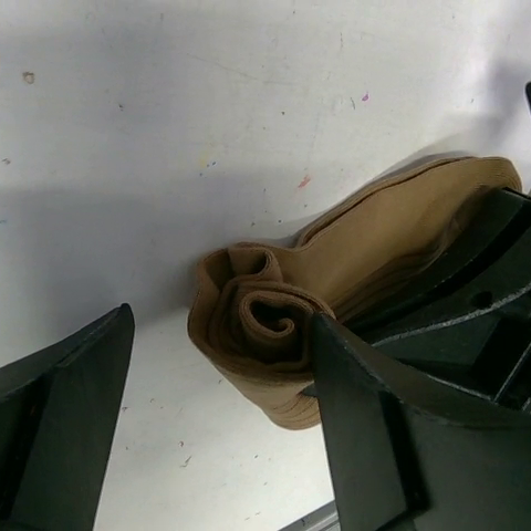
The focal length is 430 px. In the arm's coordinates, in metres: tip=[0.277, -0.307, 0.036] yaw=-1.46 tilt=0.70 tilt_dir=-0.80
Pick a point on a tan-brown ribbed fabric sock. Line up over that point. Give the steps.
Tan-brown ribbed fabric sock: at (260, 290)
Going straight down, the gripper lands at: (198, 298)
Gap right in the picture ≈ 0.019 m
Gap up in the picture ≈ 0.004 m
Picture right, in the arm's axes = (cos(yaw), sin(yaw)) = (cos(-1.46), sin(-1.46)) = (0.111, -0.994)
Picture up, in the arm's axes = (-sin(yaw), cos(yaw)) = (0.994, 0.111)
Move = gap right · picture right + gap up · picture up = 0.019 · (0.111, -0.994) + 0.004 · (0.994, 0.111) = (0.006, -0.018) m
Goal = tip + move = (0.277, -0.307) + (0.006, -0.018) = (0.283, -0.325) m
Distance to move = √(0.006² + (-0.018)²) = 0.019 m
Lined up before moving (within 0.02 m)? 0.019 < 0.02, so yes
